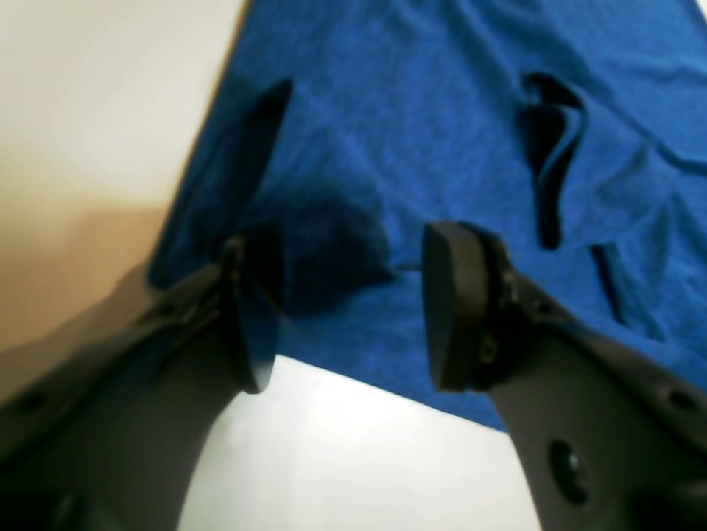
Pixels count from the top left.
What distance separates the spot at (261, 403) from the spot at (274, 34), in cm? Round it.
12 centimetres

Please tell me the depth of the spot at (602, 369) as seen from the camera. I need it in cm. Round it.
6 centimetres

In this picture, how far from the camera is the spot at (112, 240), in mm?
107 millimetres

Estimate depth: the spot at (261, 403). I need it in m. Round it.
0.13 metres

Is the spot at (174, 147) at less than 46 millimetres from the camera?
No

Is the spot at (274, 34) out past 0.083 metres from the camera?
Yes

